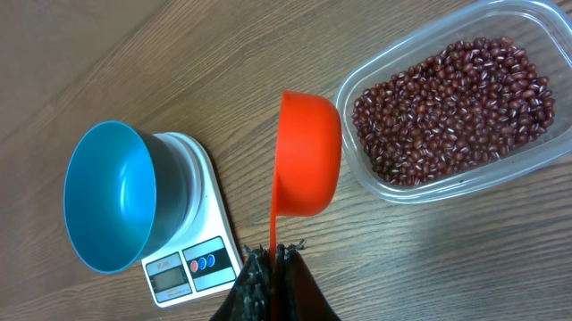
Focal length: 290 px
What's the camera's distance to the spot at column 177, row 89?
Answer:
42.4 cm
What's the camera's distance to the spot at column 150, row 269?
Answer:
39.0 cm
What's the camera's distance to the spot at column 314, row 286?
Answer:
6.8 cm
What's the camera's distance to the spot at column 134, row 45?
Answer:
47.8 cm
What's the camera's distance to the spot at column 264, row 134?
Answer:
35.1 cm
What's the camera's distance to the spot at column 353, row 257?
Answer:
29.2 cm
